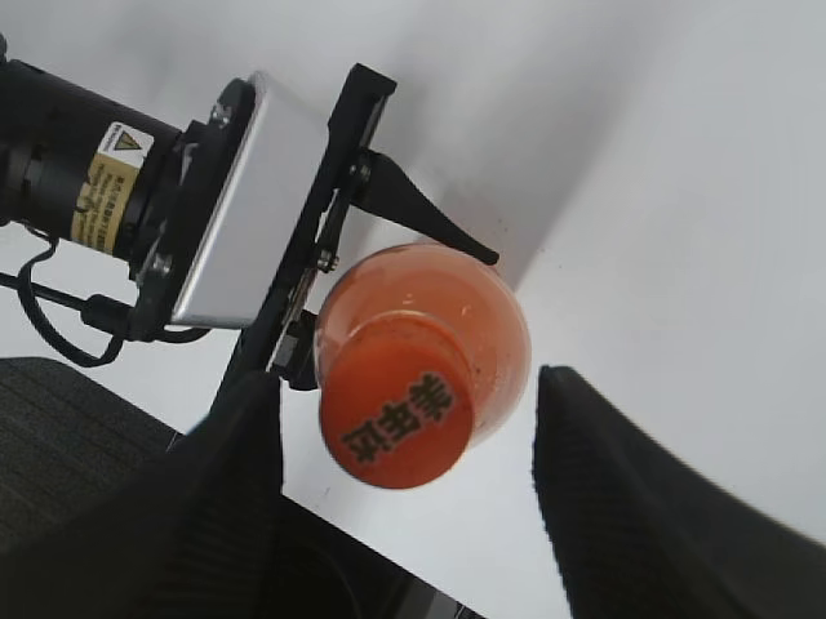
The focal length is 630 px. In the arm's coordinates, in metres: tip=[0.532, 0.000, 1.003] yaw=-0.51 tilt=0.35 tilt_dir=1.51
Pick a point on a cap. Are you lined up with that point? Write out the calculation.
Cap: pixel (398, 406)
Going straight down, the gripper lands at: (410, 418)
Offset right in the picture ≈ -0.001 m
Offset up in the picture ≈ 0.005 m
Picture right, in the arm's axes = (cos(yaw), sin(yaw)) = (cos(-0.51), sin(-0.51)) = (0.873, -0.488)
Picture up, in the arm's axes = (-sin(yaw), cos(yaw)) = (0.488, 0.873)
Move = offset right · picture right + offset up · picture up = -0.001 · (0.873, -0.488) + 0.005 · (0.488, 0.873) = (0.002, 0.005) m
Target = tip + move = (0.532, 0.000) + (0.002, 0.005) = (0.534, 0.005) m
Distance to move = √(0.002² + 0.005²) = 0.005 m
Lined up (within 0.02 m)? 0.005 < 0.02, so yes
